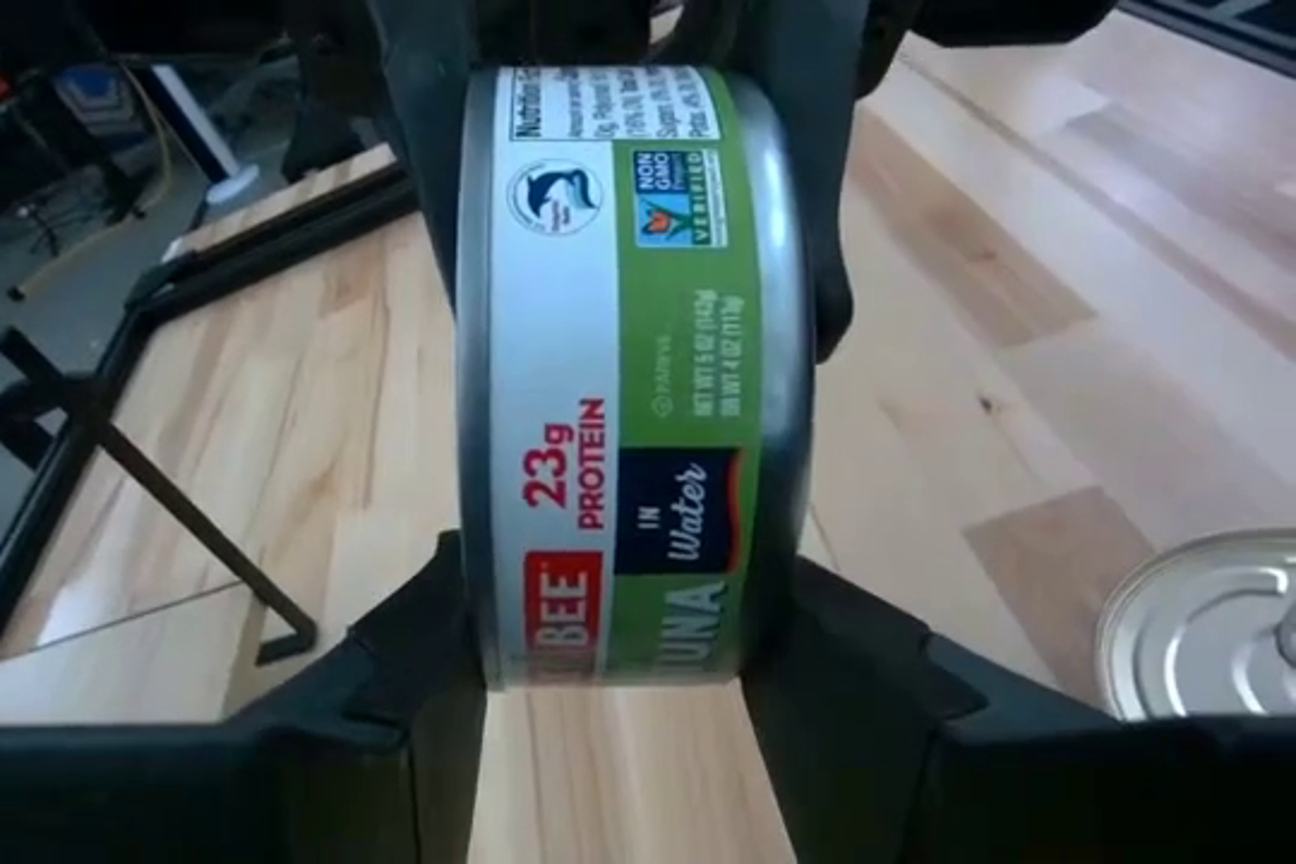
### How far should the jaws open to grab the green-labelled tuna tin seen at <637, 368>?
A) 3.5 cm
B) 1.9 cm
A

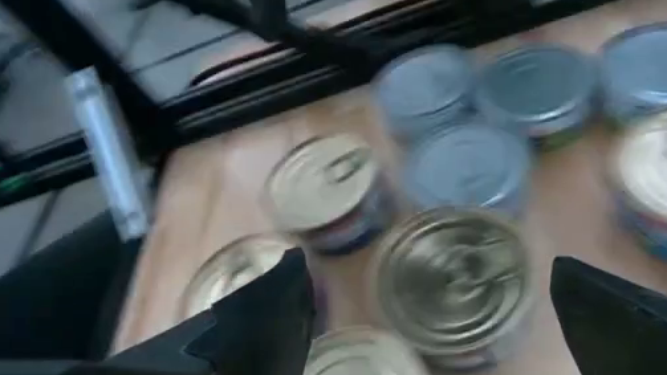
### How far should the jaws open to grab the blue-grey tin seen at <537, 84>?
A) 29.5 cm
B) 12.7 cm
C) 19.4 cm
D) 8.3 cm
D

